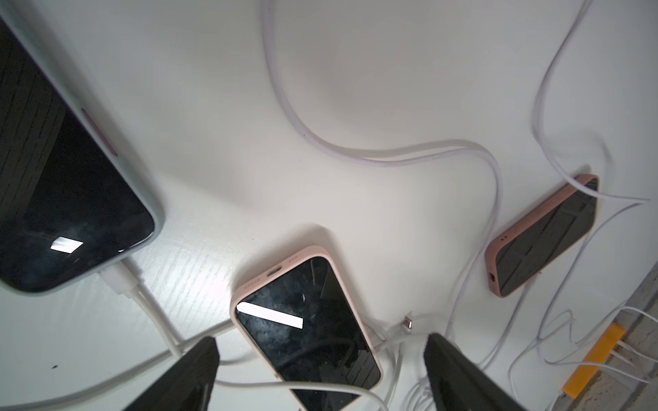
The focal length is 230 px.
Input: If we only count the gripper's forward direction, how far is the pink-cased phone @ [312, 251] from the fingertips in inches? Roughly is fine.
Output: approx. 3 in
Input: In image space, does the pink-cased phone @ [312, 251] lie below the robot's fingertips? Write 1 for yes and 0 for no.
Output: 0
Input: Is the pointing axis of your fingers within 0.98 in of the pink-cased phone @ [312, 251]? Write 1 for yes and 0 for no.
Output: 1
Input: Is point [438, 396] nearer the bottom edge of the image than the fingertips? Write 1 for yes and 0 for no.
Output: 1
